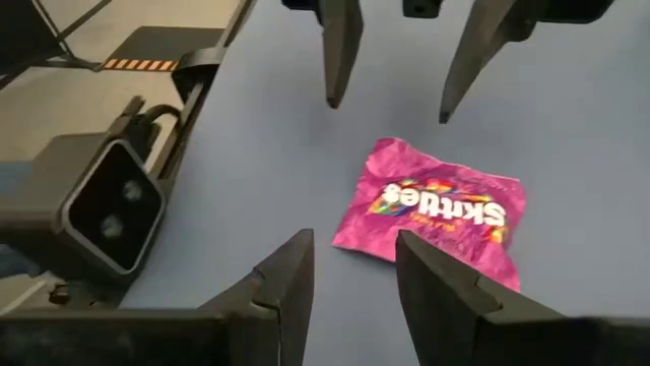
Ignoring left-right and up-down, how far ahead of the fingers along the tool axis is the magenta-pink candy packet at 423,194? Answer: About 5.4 cm.
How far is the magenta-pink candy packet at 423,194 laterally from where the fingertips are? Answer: 3.6 cm to the right.
